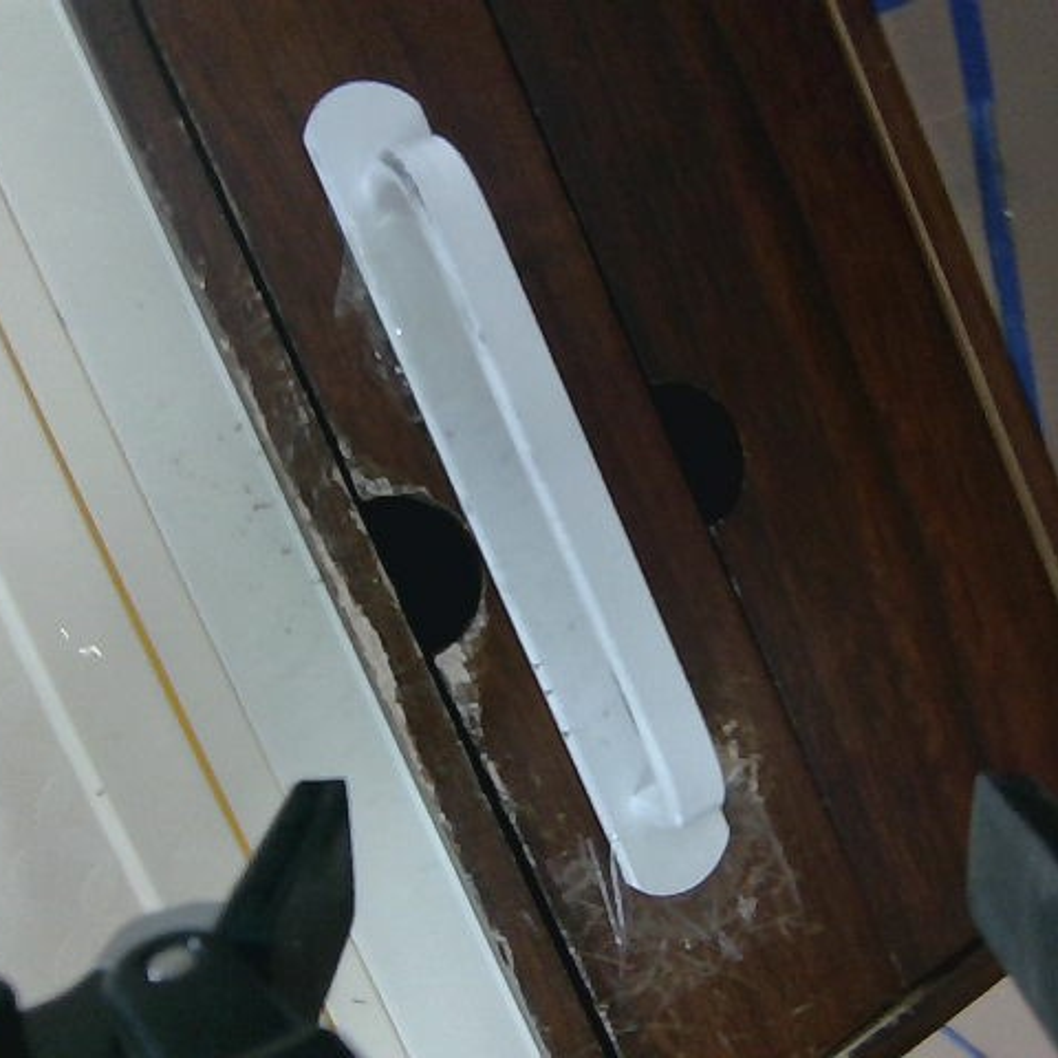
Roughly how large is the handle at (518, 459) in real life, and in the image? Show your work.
Physical span ≈ 20.8 cm
Edges: (356, 81), (699, 881)
Apparent span = √((699 − 356)² + (881 − 81)²) = 870 px
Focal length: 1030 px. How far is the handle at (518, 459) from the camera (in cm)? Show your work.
Distance from the camera = focal length × physical span / apparent span = 1030 × 20.8 / 870 = 24.6 cm
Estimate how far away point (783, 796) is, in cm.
27.1
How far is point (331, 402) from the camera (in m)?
0.235
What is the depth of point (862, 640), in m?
0.283
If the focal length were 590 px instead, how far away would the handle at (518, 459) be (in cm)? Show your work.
Distance from the camera = focal length × physical span / apparent span = 590 × 20.8 / 870 = 14.1 cm
